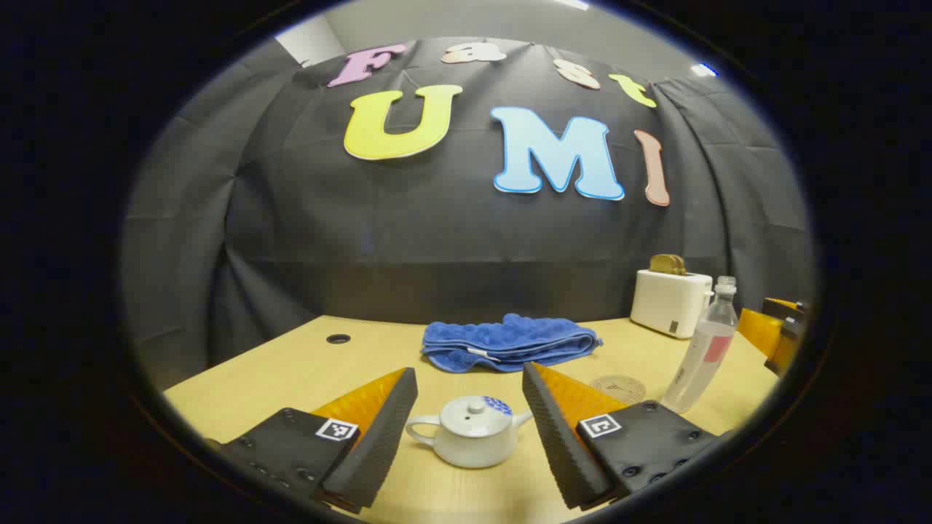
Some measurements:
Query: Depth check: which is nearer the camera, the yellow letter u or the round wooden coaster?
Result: round wooden coaster
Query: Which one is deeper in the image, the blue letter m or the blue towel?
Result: blue letter m
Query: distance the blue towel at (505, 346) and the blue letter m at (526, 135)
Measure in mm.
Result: 608
